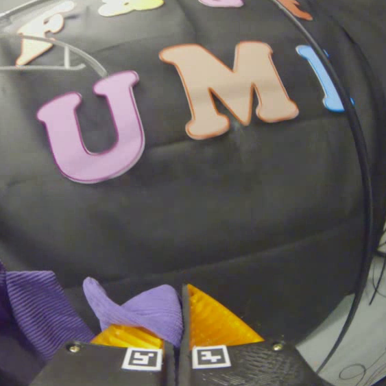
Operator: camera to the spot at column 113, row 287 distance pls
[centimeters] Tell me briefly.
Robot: It's roughly 52.0 centimetres from the lens.
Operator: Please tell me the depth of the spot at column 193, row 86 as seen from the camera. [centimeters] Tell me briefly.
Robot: 50.4 centimetres from the camera.
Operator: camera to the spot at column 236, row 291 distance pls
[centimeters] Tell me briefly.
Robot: Roughly 57.0 centimetres from the viewpoint.
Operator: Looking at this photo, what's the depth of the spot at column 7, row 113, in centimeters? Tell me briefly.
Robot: About 45.6 centimetres.
